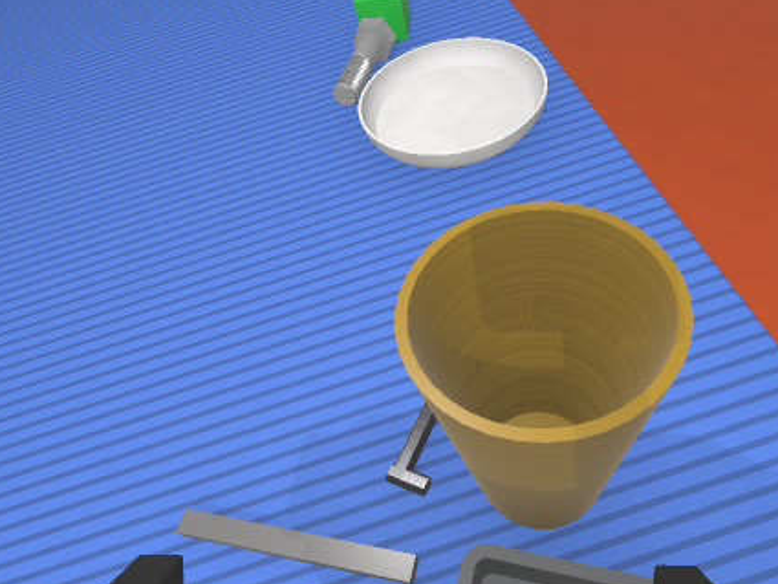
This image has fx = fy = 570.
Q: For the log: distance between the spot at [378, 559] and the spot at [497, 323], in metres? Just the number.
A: 0.10
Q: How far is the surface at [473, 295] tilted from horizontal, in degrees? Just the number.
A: 84
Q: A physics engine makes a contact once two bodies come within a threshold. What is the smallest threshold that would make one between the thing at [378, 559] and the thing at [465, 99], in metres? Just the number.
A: 0.20
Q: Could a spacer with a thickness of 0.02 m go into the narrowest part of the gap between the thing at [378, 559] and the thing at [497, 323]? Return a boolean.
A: True
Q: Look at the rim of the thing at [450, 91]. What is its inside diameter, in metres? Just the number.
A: 0.11
